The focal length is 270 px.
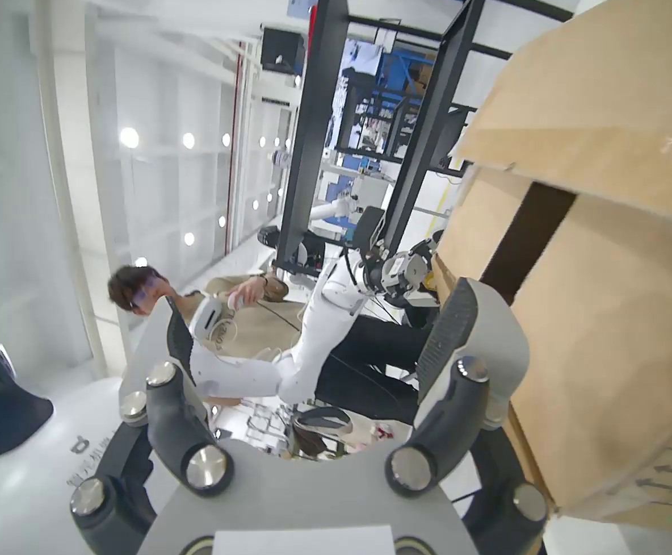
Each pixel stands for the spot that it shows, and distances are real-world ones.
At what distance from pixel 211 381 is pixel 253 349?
0.244 metres

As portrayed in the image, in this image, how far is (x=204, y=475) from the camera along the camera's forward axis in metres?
0.053

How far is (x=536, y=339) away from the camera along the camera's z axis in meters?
0.162

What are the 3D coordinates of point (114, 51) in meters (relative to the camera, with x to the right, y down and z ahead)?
(-2.610, -2.662, 2.774)

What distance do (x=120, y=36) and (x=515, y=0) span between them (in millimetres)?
4280

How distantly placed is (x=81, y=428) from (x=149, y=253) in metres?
4.751

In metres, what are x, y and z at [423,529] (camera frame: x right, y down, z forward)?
(0.016, 0.046, 0.051)

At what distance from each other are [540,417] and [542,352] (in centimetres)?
3.3

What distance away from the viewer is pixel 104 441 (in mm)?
305

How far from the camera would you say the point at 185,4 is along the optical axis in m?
2.476

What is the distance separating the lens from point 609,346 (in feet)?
0.391

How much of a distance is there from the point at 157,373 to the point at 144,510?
0.032 m

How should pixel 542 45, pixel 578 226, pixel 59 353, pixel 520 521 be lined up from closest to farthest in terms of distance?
pixel 520 521
pixel 578 226
pixel 542 45
pixel 59 353

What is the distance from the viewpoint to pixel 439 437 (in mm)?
65

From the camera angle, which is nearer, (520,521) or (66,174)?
(520,521)

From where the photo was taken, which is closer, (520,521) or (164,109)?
(520,521)

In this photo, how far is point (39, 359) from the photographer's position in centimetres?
332.7

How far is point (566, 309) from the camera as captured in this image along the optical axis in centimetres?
14.8

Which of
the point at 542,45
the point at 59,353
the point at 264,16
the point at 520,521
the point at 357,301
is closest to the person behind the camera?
the point at 520,521

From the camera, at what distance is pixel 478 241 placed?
282 mm

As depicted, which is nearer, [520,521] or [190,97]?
[520,521]

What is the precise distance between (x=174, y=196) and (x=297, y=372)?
477.9cm

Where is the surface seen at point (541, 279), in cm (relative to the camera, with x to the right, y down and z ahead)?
(12.6, 0.2, 17.3)
